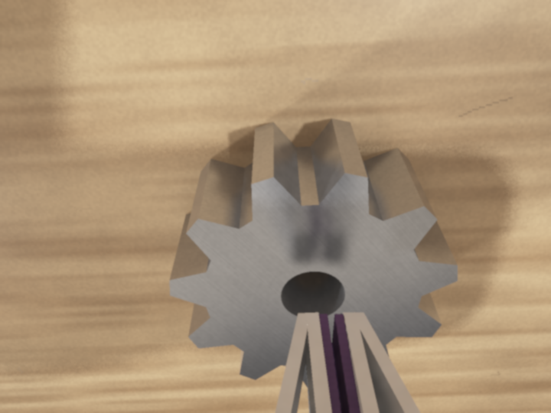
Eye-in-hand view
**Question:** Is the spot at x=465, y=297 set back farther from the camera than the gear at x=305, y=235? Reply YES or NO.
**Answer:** YES

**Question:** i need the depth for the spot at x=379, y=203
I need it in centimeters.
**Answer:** 9.0 centimeters

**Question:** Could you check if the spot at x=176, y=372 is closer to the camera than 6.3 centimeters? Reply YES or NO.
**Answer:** NO

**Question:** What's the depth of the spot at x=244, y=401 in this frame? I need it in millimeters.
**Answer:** 146 millimeters

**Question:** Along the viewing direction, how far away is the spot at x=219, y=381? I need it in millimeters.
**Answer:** 141 millimeters

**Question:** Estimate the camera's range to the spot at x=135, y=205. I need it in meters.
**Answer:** 0.109 meters

